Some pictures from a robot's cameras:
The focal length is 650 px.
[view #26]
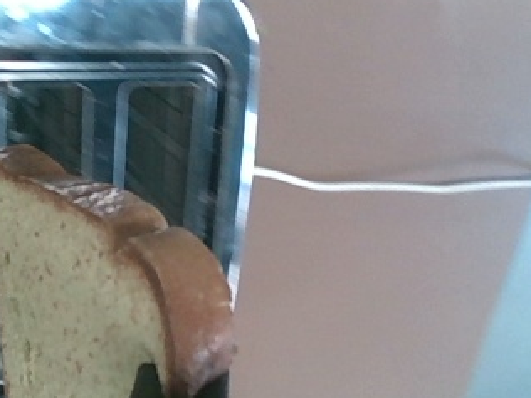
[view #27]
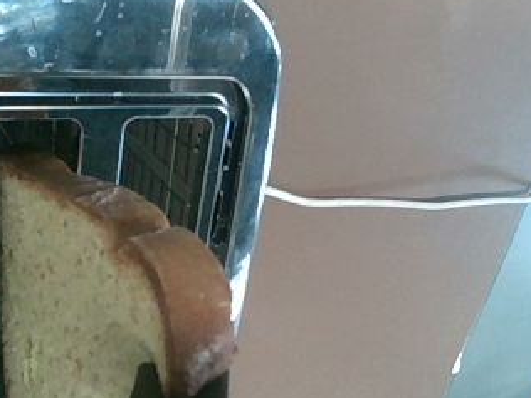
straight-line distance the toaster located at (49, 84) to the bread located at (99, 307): 8.4 cm
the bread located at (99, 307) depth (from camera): 16.5 cm
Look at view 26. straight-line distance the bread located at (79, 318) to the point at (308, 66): 41.0 cm
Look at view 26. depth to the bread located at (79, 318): 17.3 cm
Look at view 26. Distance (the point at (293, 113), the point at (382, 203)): 15.4 cm
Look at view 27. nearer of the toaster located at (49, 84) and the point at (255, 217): The toaster located at (49, 84)
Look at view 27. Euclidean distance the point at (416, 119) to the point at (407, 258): 15.4 cm
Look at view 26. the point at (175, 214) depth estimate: 33.8 cm
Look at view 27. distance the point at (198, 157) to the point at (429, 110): 37.9 cm
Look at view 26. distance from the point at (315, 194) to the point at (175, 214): 28.1 cm
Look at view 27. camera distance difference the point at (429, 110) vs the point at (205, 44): 36.0 cm
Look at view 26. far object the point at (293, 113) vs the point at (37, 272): The point at (293, 113)
